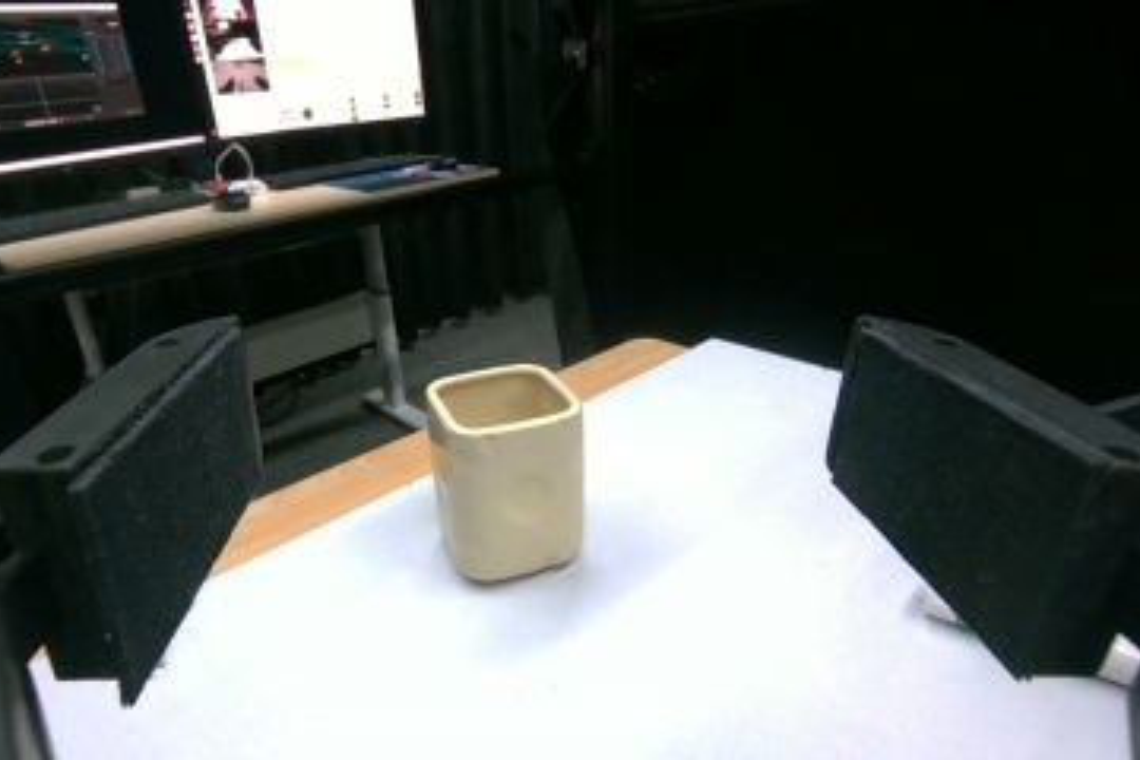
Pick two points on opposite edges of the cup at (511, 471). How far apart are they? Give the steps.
Physical size ~ 12.8 cm
Opposite edges: (497, 369), (526, 573)
Apparent size = sqrt((526 - 497)**2 + (573 - 369)**2) = 206 px
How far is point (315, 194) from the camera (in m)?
1.44
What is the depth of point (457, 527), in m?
0.40
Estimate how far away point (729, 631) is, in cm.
37.1
